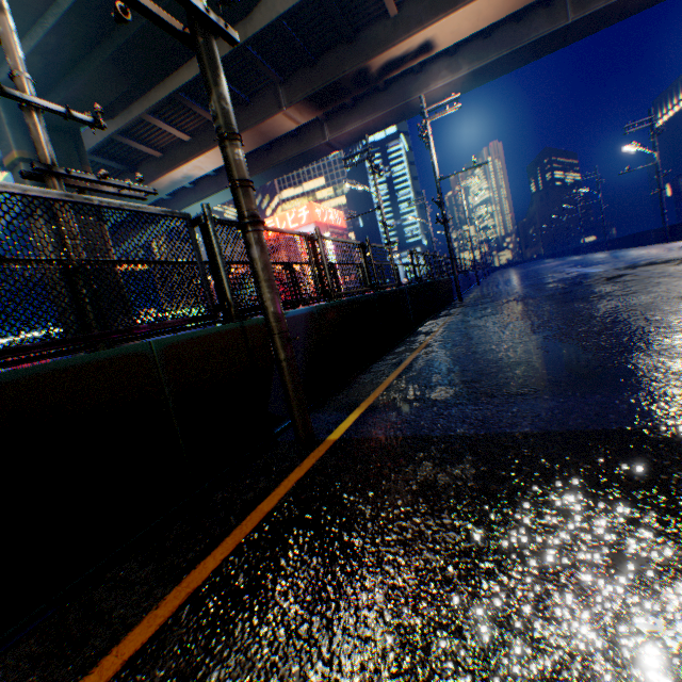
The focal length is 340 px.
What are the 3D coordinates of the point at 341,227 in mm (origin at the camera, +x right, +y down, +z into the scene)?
(123, -26188, 78688)

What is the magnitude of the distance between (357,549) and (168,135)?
1063 inches

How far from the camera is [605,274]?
1358 cm

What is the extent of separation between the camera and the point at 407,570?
162 cm

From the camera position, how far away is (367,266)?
833 cm

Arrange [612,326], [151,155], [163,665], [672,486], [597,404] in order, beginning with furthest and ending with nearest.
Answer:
[151,155] > [612,326] > [597,404] > [672,486] > [163,665]

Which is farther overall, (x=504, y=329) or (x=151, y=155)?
(x=151, y=155)

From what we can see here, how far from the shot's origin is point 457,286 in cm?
1705

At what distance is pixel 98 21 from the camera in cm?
1251

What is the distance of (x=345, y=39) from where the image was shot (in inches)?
663

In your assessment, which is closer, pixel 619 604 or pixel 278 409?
pixel 619 604

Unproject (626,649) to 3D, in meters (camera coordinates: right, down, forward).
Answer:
(0.92, 1.00, 1.11)

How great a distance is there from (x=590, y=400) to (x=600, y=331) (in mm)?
2825

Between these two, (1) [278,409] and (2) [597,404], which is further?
(1) [278,409]

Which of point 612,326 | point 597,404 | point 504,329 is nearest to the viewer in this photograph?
point 597,404

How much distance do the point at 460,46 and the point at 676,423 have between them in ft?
82.7

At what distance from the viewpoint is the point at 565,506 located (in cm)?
178

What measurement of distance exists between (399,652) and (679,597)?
1.03 m

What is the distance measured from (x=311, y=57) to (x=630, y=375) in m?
21.0

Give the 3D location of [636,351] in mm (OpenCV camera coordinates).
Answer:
(3371, 115, 3887)

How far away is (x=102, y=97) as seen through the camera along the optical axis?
1533 cm

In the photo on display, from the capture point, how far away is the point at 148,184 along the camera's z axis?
2433cm

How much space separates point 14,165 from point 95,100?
16.3 ft
